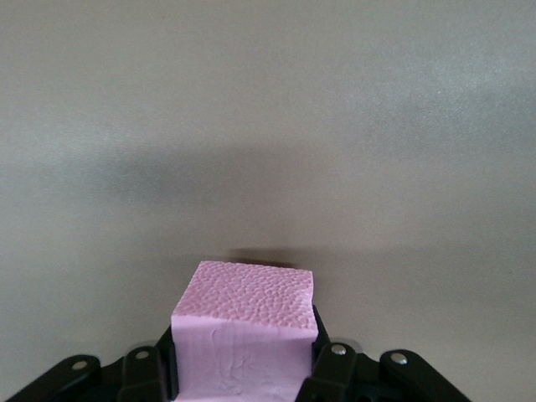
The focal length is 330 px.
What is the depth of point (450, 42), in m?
0.16
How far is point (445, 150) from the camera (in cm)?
17.2
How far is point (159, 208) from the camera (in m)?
0.19
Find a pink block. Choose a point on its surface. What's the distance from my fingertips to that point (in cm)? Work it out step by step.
Where the fingertips would meet: at (248, 320), depth ≈ 16.4 cm
Pink block: at (244, 330), depth ≈ 12.8 cm
Ahead = object depth - fingertip depth = 12.8 - 16.4 = -3.6 cm
Right of the fingertips ≈ 0.1 cm
Down from the fingertips ≈ -0.9 cm
Distance = sqrt(ahead^2 + right^2 + down^2) = sqrt((-3.6)^2 + 0.1^2 + (-0.9)^2) = 3.7 cm
